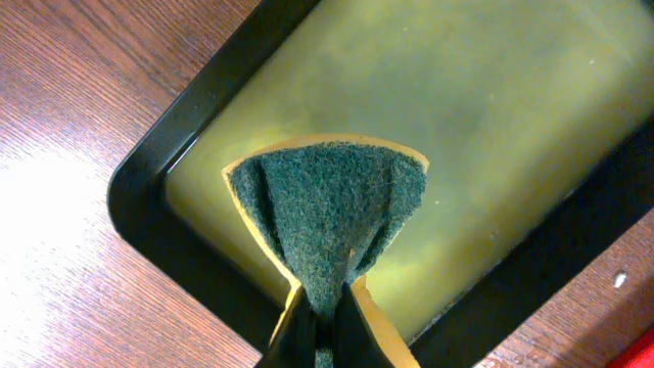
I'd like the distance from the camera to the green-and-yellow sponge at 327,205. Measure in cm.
Roughly 8.6 centimetres.
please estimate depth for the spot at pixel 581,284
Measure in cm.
Depth: 20.2 centimetres.
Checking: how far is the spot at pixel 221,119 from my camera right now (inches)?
Somewhere near 7.1 inches.
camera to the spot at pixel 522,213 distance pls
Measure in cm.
Close to 19.1 centimetres.
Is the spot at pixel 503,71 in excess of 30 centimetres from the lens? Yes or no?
no
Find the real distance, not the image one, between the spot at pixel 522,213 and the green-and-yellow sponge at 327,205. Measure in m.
About 0.155 metres apart.
